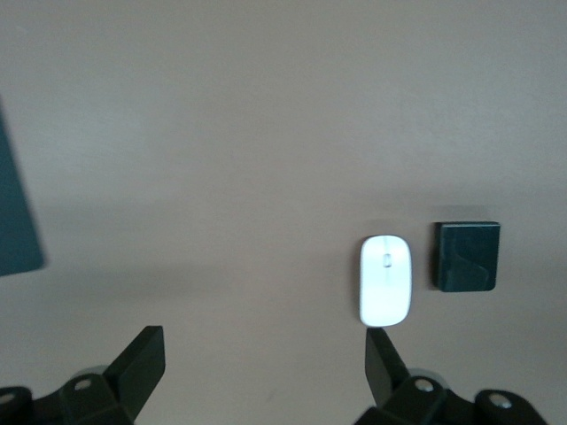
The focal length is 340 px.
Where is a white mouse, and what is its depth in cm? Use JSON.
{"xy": [384, 254], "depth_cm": 38.4}
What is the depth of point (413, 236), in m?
0.41
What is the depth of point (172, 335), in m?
0.41
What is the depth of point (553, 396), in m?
0.44
